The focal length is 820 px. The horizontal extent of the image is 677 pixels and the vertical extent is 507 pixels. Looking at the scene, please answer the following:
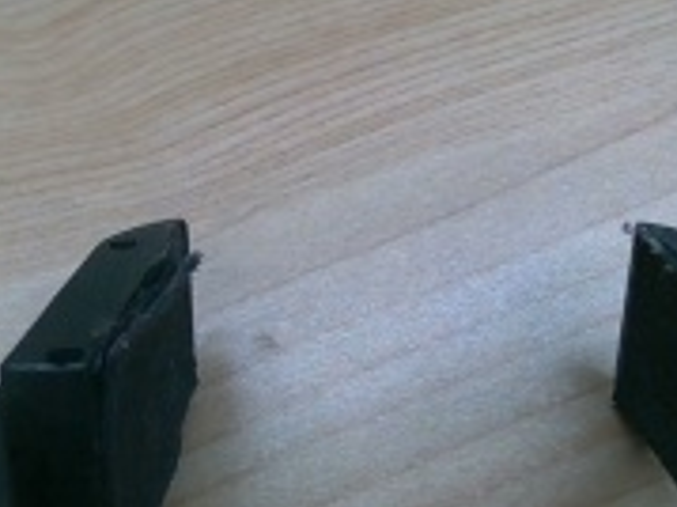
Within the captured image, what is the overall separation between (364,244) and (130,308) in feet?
0.160

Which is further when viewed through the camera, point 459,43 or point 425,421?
point 459,43

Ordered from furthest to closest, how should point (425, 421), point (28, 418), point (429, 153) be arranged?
point (429, 153), point (425, 421), point (28, 418)

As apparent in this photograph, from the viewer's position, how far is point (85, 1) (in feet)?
0.466

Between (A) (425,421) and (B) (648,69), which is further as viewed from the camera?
(B) (648,69)

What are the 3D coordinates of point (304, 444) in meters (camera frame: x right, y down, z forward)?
(-0.004, 0.024, 0.105)

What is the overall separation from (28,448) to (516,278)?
7.1 centimetres

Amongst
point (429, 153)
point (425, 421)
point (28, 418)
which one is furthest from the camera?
point (429, 153)

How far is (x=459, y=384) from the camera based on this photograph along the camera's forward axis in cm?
10.9

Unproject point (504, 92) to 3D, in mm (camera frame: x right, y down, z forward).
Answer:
(27, -26, 133)

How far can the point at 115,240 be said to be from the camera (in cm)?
8.8

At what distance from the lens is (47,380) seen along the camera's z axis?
6.6cm

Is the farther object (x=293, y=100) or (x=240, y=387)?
(x=293, y=100)

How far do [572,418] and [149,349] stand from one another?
57mm

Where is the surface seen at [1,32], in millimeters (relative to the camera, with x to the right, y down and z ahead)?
(-58, -38, 139)

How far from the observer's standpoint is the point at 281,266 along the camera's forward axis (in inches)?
4.60

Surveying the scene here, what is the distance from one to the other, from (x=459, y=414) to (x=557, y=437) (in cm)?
1.3

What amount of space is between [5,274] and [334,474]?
54mm

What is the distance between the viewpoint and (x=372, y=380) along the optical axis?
0.109m

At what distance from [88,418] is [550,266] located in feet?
0.237

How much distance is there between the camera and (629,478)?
103 millimetres

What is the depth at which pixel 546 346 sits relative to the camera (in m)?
0.111

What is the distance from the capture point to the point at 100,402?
6.7cm
